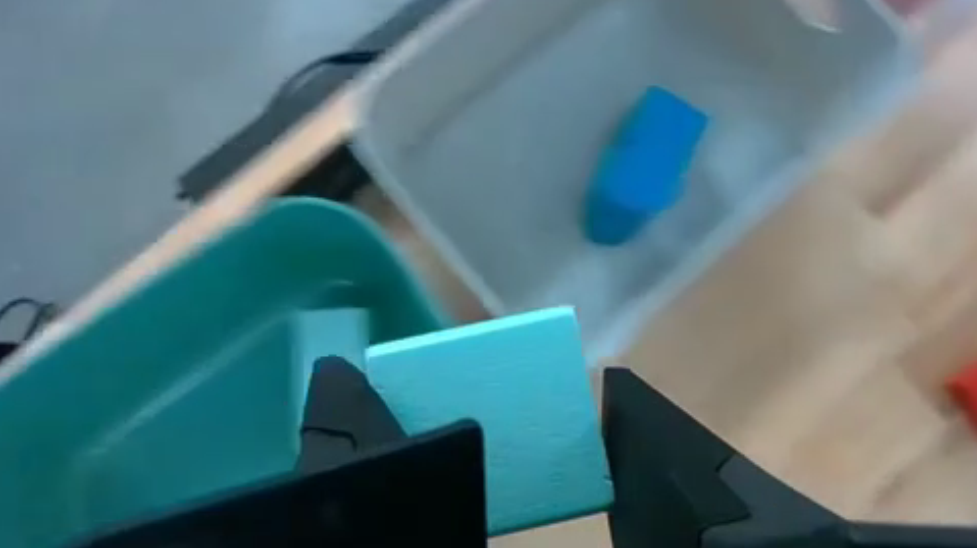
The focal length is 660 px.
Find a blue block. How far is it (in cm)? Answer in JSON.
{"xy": [635, 188], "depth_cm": 26.2}
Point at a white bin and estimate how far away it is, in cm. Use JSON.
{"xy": [635, 5], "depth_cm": 33.2}
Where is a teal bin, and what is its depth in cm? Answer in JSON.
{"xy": [141, 422], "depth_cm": 30.1}
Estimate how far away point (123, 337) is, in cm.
25.1
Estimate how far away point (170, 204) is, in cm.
115.8
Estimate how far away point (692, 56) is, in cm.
33.0
